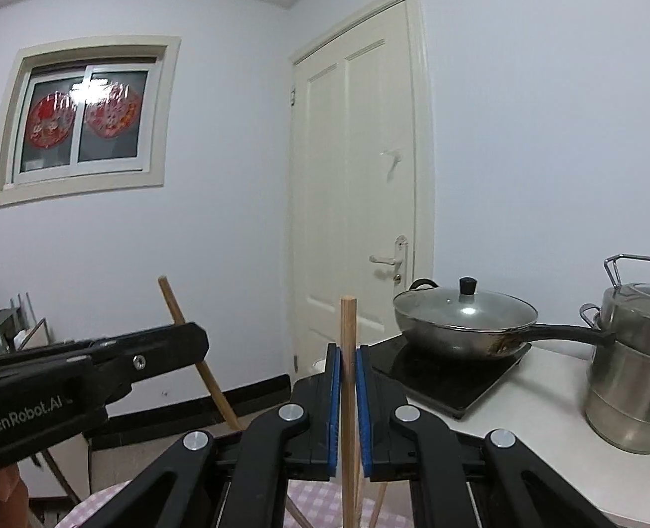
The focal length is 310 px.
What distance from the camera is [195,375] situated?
59.63 inches

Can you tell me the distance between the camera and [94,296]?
3.879 feet

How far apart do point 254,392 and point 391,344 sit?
134.0 cm

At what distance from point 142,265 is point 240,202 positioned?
1.980 feet

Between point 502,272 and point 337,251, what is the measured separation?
73.6 cm

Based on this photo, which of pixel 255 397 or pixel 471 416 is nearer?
pixel 471 416

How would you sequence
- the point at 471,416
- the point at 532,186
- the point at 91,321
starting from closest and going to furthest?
the point at 471,416 → the point at 532,186 → the point at 91,321

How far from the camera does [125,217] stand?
1.248m

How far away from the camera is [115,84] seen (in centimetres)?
114.6

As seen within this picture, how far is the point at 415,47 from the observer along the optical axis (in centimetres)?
85.6

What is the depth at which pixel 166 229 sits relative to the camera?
137.2cm

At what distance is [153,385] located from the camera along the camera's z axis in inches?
54.35

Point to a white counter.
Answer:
[546, 450]

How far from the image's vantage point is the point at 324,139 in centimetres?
134.1

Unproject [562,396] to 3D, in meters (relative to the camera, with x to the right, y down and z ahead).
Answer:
(0.457, 0.254, 0.424)

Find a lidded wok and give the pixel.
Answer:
[464,321]

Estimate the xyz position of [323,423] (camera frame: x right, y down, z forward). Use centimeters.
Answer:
(-0.1, 4.3, 7.5)

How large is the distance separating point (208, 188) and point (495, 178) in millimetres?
1295

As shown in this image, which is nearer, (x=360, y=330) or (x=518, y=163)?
(x=518, y=163)
